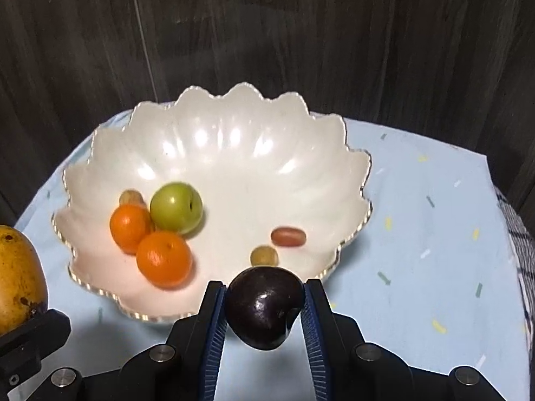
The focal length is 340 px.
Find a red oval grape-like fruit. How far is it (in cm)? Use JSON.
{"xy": [288, 236], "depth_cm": 28.6}
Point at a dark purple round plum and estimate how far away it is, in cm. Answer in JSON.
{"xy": [265, 306], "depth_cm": 10.4}
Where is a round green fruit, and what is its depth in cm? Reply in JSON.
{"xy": [176, 206], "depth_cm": 28.1}
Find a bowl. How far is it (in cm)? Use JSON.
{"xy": [215, 149], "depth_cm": 37.8}
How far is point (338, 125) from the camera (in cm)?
31.8
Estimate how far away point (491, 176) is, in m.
0.40
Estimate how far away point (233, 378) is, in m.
0.22
